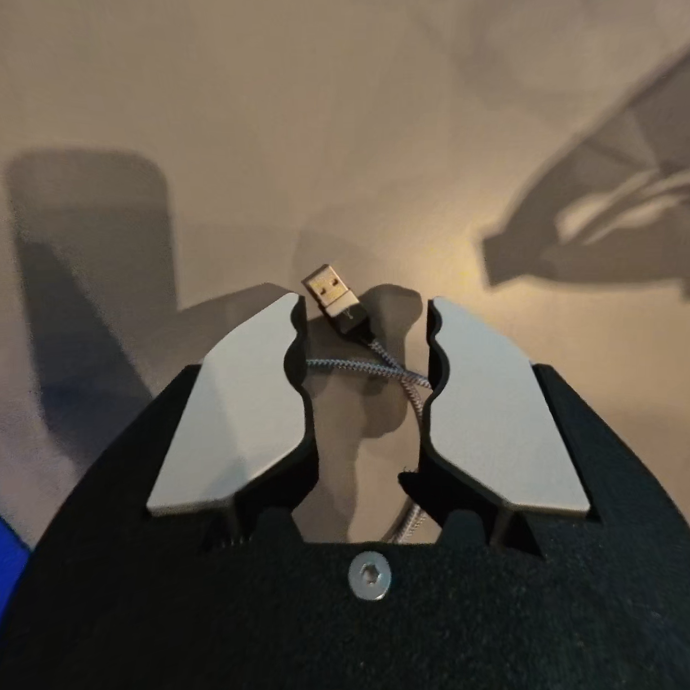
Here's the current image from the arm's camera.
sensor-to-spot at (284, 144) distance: 5.2 in
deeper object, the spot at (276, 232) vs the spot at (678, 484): the spot at (678, 484)
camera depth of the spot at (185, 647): 1.8 in
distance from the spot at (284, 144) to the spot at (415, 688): 5.8 in
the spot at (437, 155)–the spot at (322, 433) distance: 5.0 in
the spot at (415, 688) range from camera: 1.6 in
